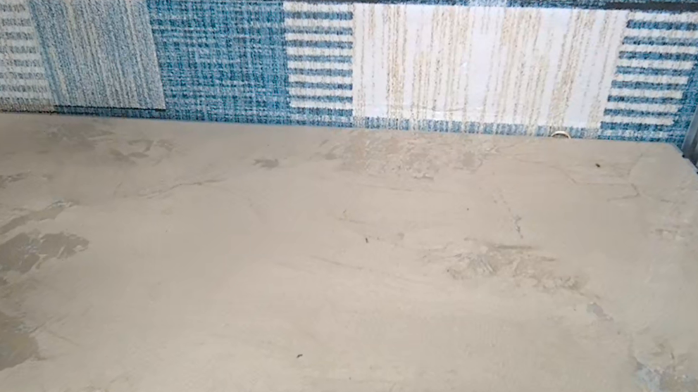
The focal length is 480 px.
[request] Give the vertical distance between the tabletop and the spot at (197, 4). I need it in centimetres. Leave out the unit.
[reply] 9.8
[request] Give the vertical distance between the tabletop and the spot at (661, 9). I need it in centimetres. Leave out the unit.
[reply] 10.6
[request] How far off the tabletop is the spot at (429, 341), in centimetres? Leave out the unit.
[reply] 0.0
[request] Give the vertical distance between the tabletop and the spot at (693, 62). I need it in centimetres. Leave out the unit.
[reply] 6.2
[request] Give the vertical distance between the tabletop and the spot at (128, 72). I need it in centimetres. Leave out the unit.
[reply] 2.8
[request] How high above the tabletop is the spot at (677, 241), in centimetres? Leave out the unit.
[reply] 0.0
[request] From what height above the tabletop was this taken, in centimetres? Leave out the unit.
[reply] 21.5
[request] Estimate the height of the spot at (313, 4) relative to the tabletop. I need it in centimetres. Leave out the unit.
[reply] 10.1
